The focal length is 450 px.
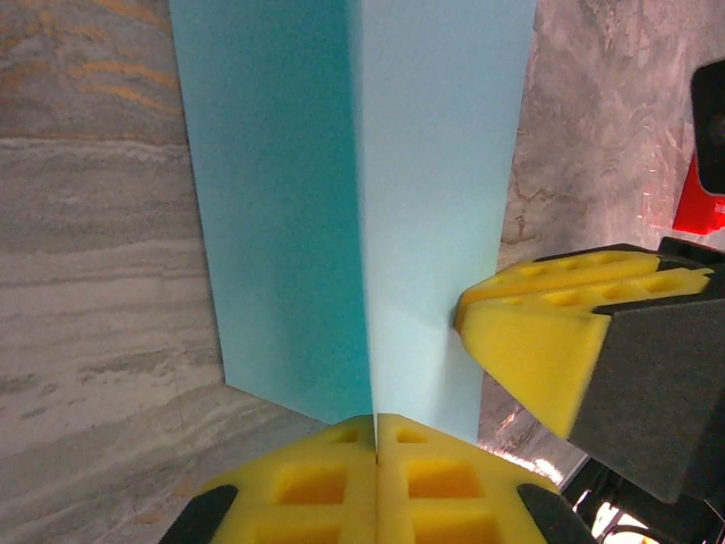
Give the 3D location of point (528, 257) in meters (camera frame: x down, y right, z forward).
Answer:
(-0.006, 0.060, 0.166)

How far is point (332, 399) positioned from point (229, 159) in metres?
0.045

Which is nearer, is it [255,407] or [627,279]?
[255,407]

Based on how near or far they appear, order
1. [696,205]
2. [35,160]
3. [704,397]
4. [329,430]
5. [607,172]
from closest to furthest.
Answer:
[35,160] < [329,430] < [704,397] < [607,172] < [696,205]

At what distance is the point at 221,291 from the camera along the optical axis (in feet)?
0.268

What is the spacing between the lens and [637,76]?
0.614 feet

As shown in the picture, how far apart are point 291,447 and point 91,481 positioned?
0.038 metres

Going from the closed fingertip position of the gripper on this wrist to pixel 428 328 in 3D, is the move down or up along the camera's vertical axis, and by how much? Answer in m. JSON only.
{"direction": "up", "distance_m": 0.020}

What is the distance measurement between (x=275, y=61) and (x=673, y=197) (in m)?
0.298

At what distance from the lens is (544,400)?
0.115 meters

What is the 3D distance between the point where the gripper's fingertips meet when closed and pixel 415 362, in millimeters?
28

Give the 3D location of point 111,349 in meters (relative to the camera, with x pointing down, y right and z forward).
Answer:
(0.013, -0.044, 0.075)

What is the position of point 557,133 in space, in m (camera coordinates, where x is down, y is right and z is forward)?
(-0.049, 0.067, 0.155)

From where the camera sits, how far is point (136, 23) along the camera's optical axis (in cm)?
6.4

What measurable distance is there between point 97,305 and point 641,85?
22.3cm

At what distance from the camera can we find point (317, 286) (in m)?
0.071

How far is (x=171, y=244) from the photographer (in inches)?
3.02

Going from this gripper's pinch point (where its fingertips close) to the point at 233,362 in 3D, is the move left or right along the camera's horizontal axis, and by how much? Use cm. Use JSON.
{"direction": "left", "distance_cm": 2.8}

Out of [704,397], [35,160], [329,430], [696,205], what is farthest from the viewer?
[696,205]

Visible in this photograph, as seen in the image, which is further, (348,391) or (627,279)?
(627,279)

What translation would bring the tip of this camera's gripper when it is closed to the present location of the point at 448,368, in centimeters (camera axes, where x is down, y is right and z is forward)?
(-0.6, 2.3, 4.2)

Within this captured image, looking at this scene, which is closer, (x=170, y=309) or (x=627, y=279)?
(x=170, y=309)

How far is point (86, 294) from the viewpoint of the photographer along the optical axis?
0.070 m

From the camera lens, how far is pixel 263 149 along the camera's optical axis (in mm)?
66

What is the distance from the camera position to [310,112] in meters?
0.061

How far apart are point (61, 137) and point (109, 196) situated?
0.010 m
